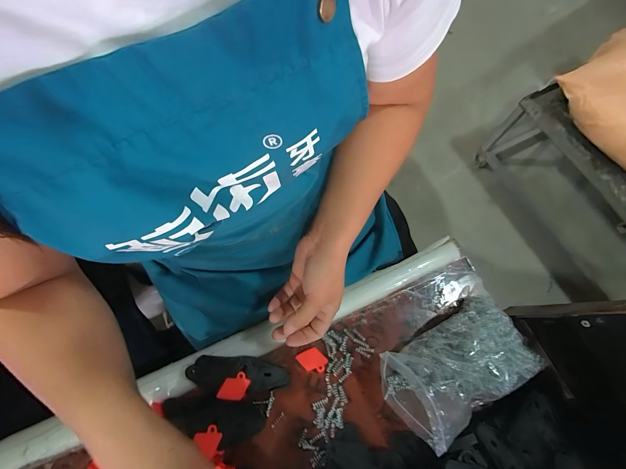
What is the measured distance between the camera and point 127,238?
0.19 meters

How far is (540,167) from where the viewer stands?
129.2 centimetres

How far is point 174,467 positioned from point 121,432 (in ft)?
0.18

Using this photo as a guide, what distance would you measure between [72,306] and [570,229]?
1.59 meters

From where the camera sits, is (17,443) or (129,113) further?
(17,443)

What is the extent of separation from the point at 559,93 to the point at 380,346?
1.19 meters

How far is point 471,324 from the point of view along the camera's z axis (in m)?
0.37

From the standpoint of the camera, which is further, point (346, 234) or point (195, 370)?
point (195, 370)

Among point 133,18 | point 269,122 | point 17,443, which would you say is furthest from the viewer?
point 17,443

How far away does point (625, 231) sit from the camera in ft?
2.90

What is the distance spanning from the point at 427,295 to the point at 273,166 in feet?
1.09

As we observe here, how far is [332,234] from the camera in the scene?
0.31 meters

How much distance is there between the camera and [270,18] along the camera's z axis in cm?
13.6

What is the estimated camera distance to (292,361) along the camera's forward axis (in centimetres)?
40.6

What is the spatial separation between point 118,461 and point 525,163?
1.72m

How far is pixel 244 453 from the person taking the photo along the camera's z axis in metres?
0.36

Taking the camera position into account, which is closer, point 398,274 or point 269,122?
point 269,122

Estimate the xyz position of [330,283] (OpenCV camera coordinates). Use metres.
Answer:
(0.019, 0.052, 0.301)

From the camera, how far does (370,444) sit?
35.6 centimetres

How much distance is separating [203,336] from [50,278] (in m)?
0.20

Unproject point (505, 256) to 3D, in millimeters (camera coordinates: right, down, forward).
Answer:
(814, 94, 1171)

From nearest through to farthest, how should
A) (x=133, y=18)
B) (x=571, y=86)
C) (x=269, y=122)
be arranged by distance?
(x=133, y=18) < (x=269, y=122) < (x=571, y=86)

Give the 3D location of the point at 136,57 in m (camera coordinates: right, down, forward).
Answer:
(-0.082, -0.083, 0.135)
